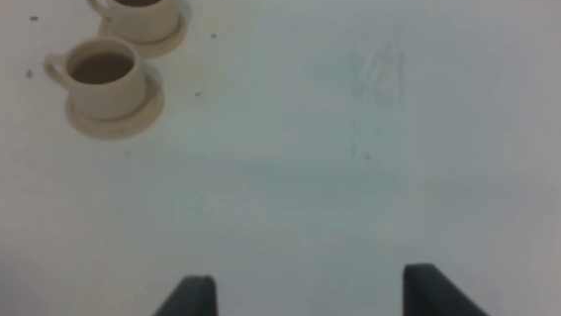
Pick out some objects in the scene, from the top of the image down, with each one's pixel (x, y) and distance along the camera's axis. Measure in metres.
- beige saucer: [149, 50]; 0.517 m
- beige cup: [104, 78]; 0.468 m
- beige saucer: [151, 107]; 0.477 m

